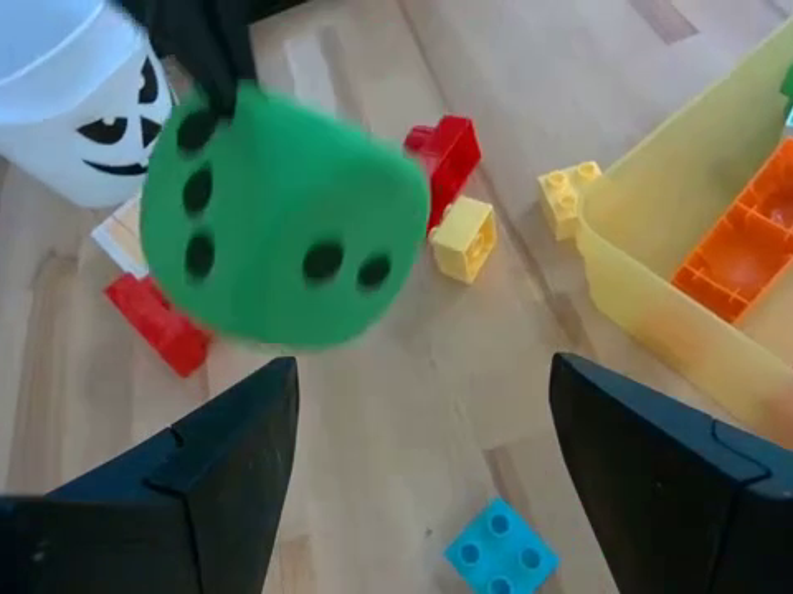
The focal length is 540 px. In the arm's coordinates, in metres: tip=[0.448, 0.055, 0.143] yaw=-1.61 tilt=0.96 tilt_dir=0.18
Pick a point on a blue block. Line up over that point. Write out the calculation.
Blue block: pixel (499, 545)
Going straight down, the gripper lands at: (503, 507)
Gap right in the image ≈ -0.002 m
Gap up in the image ≈ -0.013 m
Image right, in the arm's axes = (cos(yaw), sin(yaw)) = (cos(-1.61), sin(-1.61)) = (-0.039, -0.999)
Image up, in the arm's axes = (-sin(yaw), cos(yaw)) = (0.999, -0.039)
Move = gap right · image right + gap up · image up = -0.002 · (-0.039, -0.999) + (-0.013) · (0.999, -0.039) = (-0.013, 0.003) m
Target = tip + move = (0.448, 0.055) + (-0.013, 0.003) = (0.435, 0.058) m
Length of the move = √((-0.013)² + 0.003²) = 0.013 m
Lined up before moving (within 0.02 m)? 0.013 < 0.02, so yes
